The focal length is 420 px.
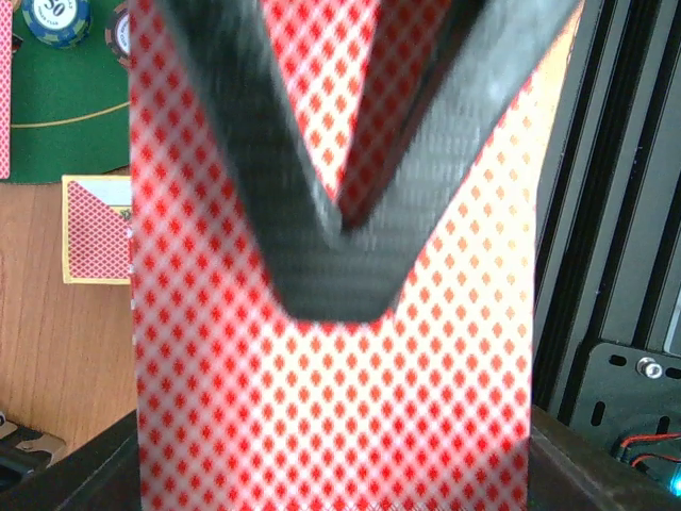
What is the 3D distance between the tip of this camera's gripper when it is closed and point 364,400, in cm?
3.2

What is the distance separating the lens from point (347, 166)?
0.211 ft

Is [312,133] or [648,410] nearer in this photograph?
[312,133]

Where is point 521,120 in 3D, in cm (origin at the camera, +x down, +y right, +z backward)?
(-2.1, 2.8, -6.2)

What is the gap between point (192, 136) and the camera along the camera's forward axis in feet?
0.201

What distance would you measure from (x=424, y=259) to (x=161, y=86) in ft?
0.153

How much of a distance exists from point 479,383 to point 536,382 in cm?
24.3

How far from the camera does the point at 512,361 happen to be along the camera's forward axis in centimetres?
6.7

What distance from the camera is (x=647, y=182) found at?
251mm

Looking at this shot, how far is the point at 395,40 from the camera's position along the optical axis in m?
0.061

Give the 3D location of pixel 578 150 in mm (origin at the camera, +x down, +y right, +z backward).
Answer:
(-67, 151, -257)

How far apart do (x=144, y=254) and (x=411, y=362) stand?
0.146ft

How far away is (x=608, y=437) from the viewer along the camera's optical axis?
0.840 ft

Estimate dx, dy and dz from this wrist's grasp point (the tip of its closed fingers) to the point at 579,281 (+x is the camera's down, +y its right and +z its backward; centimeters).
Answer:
(-1.9, 15.2, -16.5)

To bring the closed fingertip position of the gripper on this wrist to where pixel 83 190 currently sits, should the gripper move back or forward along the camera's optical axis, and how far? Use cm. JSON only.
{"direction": "forward", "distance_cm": 14.8}

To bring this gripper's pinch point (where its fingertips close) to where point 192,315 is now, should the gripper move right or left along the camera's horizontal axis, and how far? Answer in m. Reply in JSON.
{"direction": "left", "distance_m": 0.023}

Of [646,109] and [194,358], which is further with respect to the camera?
[646,109]

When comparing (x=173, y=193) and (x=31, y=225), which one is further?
(x=31, y=225)

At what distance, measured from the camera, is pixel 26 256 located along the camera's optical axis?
0.878 feet

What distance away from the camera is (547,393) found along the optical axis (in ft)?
0.878

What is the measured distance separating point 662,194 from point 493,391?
26.1 centimetres

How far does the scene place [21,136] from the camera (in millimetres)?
260

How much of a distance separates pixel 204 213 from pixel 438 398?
0.047m

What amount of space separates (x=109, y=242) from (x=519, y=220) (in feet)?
0.797

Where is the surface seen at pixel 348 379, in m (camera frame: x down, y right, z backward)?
(0.019, 0.002, -0.065)
